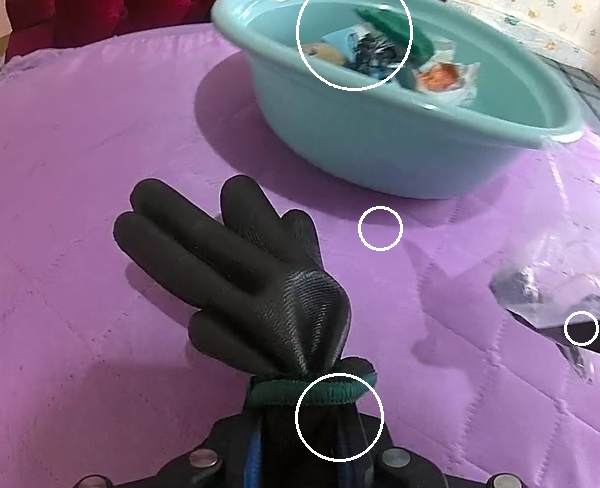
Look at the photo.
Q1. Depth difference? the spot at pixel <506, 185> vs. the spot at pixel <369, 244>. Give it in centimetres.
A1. Approx. 5.7 cm

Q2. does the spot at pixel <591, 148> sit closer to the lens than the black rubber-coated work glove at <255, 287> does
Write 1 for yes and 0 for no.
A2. 0

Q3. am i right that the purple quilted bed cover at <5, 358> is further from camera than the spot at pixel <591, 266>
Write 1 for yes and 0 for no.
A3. 1

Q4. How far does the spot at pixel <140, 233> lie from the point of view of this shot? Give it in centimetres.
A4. Approx. 12.8 cm

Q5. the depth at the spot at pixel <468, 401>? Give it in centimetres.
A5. Approx. 16.2 cm

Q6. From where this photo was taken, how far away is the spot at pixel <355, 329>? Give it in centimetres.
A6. Approx. 18.0 cm

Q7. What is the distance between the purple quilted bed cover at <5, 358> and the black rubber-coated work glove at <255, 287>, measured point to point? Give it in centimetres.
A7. Approx. 14.4 cm

